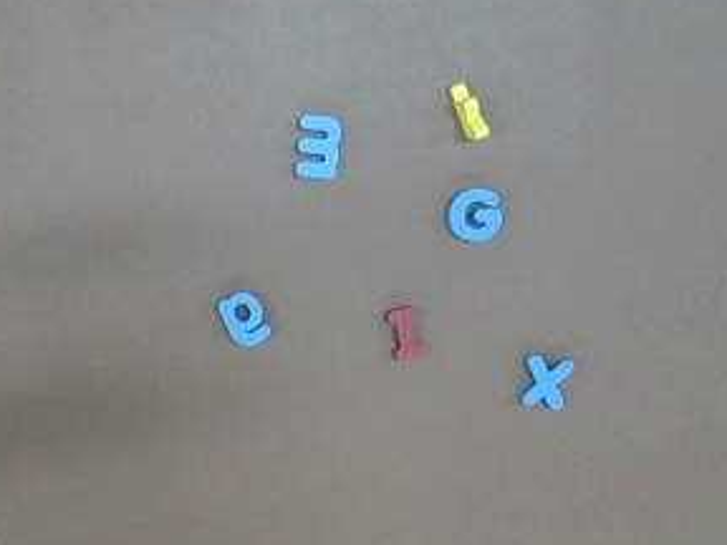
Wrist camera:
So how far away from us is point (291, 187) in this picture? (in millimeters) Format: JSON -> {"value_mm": 579}
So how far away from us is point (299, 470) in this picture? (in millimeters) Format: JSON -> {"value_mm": 606}
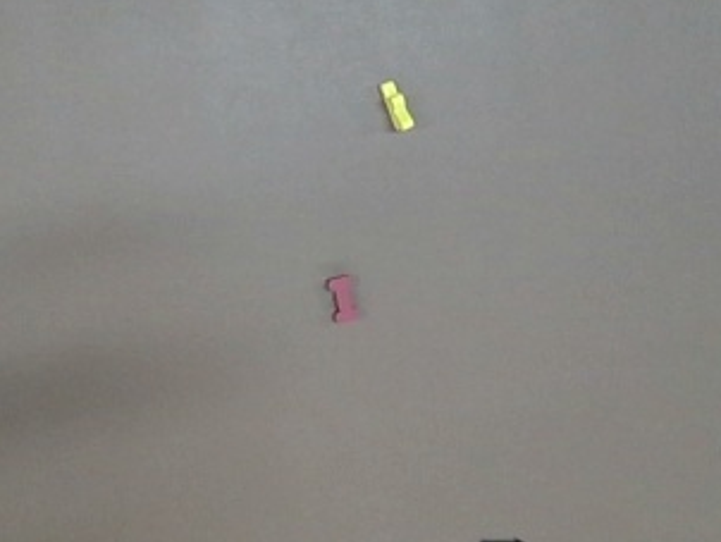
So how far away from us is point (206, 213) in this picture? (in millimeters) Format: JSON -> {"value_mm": 619}
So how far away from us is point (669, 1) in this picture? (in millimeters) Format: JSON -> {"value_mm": 654}
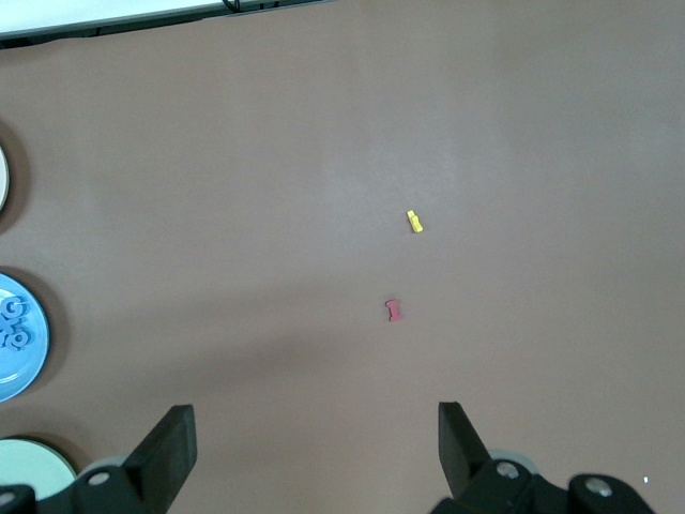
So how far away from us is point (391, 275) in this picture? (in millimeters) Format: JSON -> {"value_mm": 624}
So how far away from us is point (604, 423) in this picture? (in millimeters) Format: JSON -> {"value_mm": 648}
